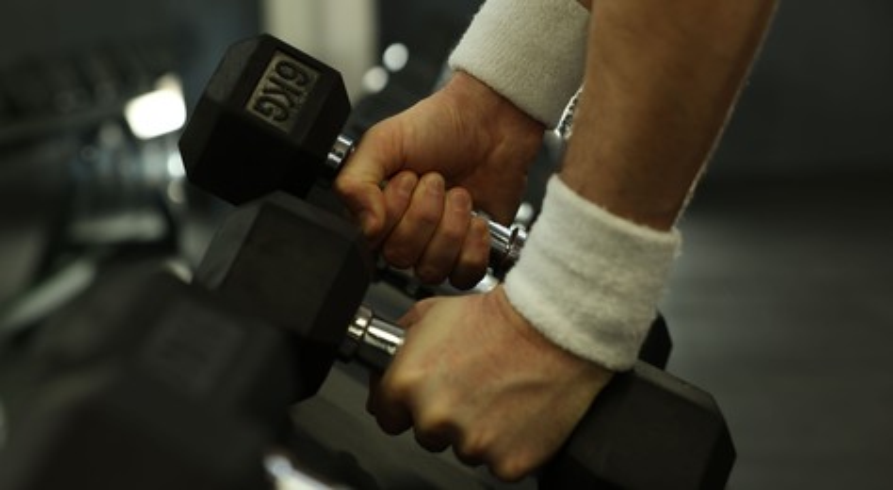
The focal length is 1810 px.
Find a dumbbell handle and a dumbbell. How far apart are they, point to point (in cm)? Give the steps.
Dumbbell handle: at (498, 232), depth ~ 99.6 cm
Dumbbell: at (296, 142), depth ~ 93.3 cm
Gap across the image ~ 11.5 cm
Depth gap = 99.6 - 93.3 = 6.3 cm
Total distance = sqrt(gap across the image**2 + depth gap**2) = sqrt(11.5**2 + 6.3**2) = 13.1 cm
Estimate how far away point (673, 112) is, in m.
0.817
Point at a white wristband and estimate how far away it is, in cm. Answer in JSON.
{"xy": [590, 277], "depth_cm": 82.9}
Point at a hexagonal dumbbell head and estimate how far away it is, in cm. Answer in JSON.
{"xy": [292, 274], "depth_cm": 82.4}
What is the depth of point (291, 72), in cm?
95.4
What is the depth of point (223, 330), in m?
0.665
